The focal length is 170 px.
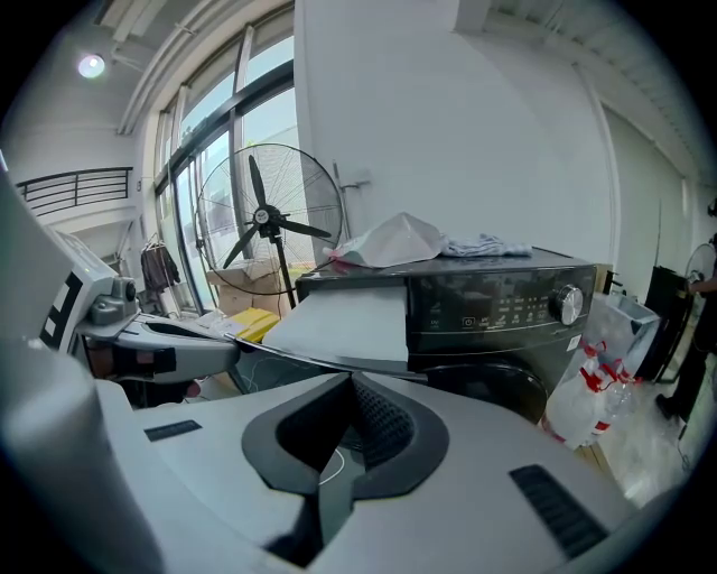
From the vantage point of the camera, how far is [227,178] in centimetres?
132.6

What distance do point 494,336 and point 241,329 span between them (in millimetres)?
915

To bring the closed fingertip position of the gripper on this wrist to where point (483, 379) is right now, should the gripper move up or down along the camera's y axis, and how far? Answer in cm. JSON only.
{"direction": "down", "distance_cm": 8.2}

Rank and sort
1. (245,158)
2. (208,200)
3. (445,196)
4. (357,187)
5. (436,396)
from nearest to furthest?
(436,396) → (445,196) → (357,187) → (245,158) → (208,200)

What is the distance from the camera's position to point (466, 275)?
0.206m

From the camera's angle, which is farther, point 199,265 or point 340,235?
point 199,265

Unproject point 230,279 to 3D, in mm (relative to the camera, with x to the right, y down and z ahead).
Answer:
(-835, -71, 981)

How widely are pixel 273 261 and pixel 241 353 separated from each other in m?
1.270

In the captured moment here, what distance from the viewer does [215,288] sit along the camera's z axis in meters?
1.833

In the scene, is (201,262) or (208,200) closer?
(208,200)

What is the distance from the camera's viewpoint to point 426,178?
75.2cm

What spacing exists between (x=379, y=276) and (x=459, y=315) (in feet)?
0.435

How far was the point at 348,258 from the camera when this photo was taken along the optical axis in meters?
0.313

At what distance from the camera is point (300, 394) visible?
0.077 m

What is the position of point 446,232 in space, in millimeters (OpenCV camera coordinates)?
(487, -309, 818)

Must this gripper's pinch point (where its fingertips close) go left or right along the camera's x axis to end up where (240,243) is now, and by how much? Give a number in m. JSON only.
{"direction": "left", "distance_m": 0.560}

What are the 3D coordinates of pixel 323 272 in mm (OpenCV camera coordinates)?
(-62, -33, 322)

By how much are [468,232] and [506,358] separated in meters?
0.796

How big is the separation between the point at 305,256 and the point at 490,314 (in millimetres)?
1037

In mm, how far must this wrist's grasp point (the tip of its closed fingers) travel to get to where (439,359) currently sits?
200

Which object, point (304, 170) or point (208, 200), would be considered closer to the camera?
point (304, 170)

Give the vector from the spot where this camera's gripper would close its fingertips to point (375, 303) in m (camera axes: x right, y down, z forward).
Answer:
(0.036, -0.034, 0.136)

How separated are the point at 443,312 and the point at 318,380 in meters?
0.201

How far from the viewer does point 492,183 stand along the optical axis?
66.1cm

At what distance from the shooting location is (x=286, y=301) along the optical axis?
1.073m

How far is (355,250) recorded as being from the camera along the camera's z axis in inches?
10.17

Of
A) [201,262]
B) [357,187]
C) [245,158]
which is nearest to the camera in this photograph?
[357,187]
